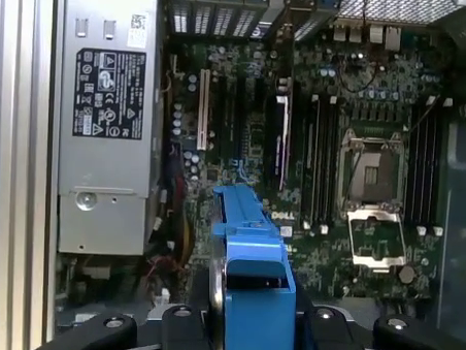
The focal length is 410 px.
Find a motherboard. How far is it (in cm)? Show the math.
Location: (327, 124)
Opposite edges: (169, 154), (440, 170)
Apparent size = √((440 − 169)² + (170 − 154)²) = 271 px
Real size ≈ 30.9 cm
Distance from the camera = focal length × real size / apparent size = 410 × 30.9 / 271 = 46.7 cm
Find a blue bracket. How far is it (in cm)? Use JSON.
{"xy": [260, 315], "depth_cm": 12.1}
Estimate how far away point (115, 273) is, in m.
0.38
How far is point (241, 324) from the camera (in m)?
0.12
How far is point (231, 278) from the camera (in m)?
0.12
